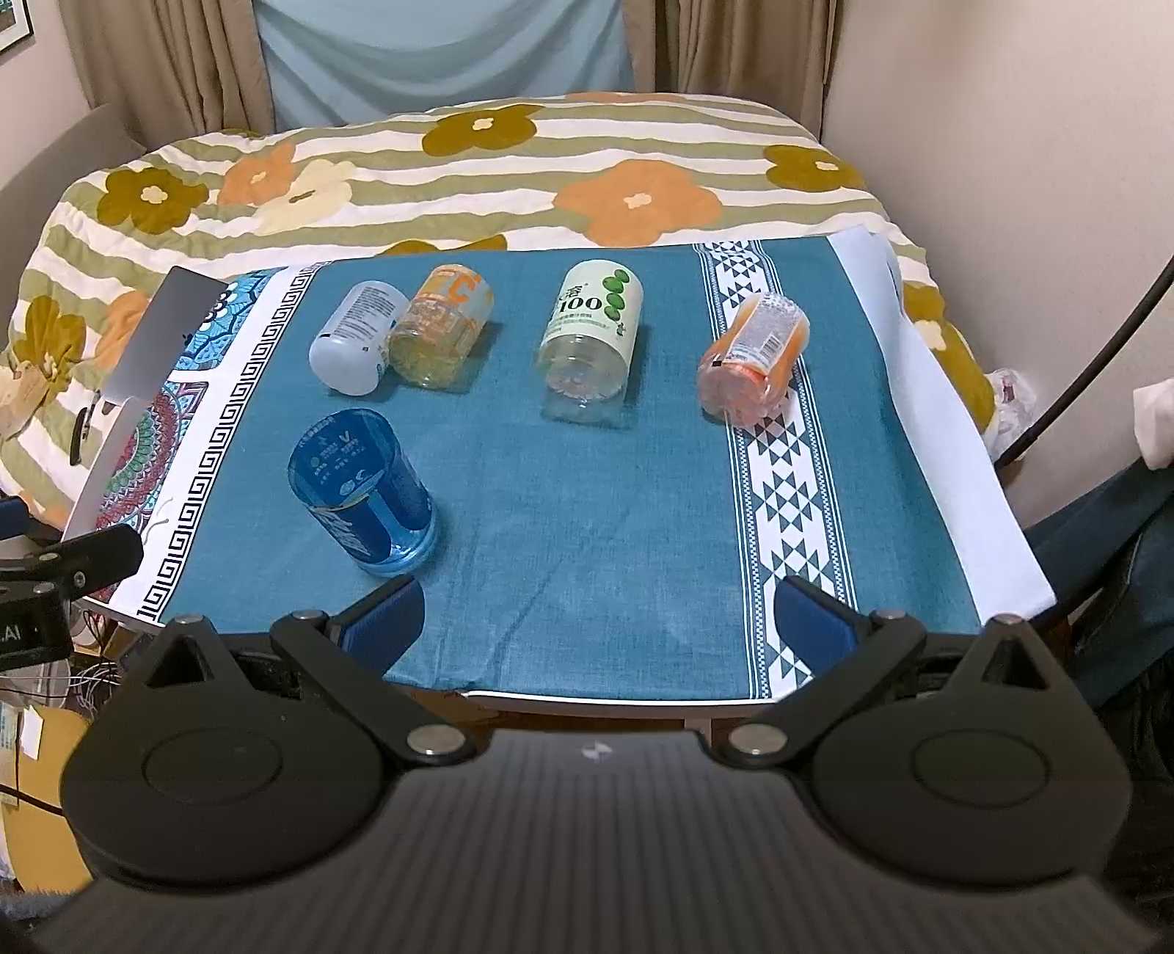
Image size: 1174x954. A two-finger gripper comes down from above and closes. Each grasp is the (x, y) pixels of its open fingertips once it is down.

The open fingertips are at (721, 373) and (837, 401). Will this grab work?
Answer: No

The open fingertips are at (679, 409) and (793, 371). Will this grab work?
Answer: No

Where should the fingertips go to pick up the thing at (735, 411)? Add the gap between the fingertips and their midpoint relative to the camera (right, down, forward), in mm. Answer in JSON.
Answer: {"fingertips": [[705, 342], [805, 384]], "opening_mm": 76, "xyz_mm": [110, -62, 365]}

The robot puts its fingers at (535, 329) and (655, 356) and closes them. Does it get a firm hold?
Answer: Yes

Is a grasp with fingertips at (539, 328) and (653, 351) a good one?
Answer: Yes

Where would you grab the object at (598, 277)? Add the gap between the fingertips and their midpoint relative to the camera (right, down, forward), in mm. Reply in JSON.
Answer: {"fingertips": [[539, 323], [655, 338]], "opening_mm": 85, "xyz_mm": [1, -86, 382]}

